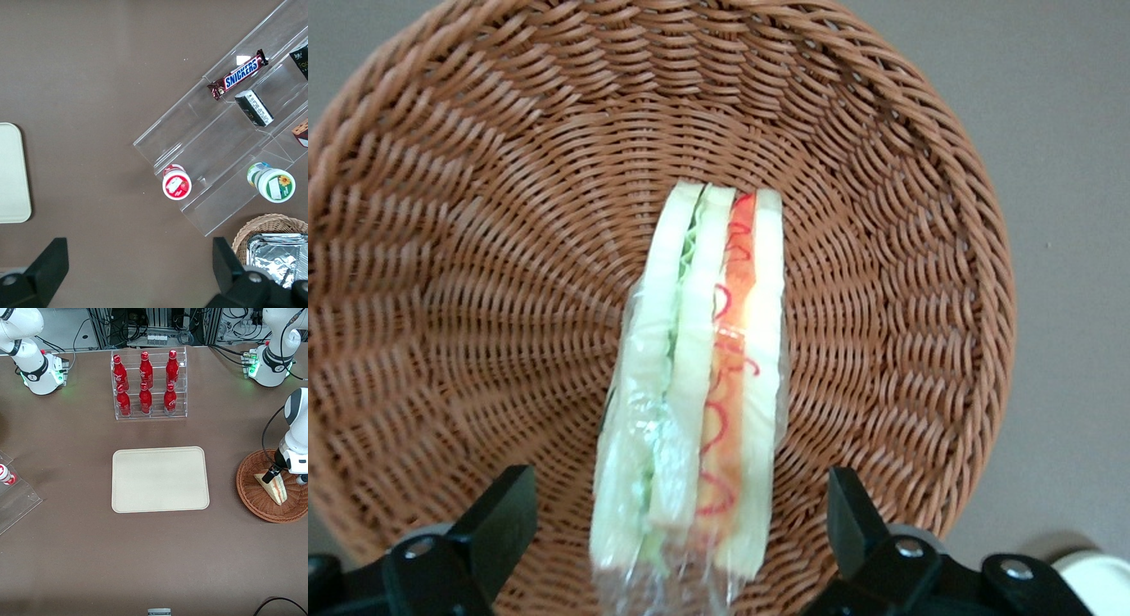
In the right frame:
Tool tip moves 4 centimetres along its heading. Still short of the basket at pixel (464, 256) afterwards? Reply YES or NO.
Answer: YES.
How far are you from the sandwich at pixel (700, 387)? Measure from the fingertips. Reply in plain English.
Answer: The distance from the fingertips to the sandwich at pixel (700, 387) is 3.1 centimetres.
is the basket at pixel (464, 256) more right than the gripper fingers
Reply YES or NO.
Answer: NO.
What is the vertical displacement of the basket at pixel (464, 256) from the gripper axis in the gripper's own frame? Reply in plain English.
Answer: For the arm to point straight at the basket at pixel (464, 256), its up/down shift in the gripper's own frame is 6.8 centimetres up.
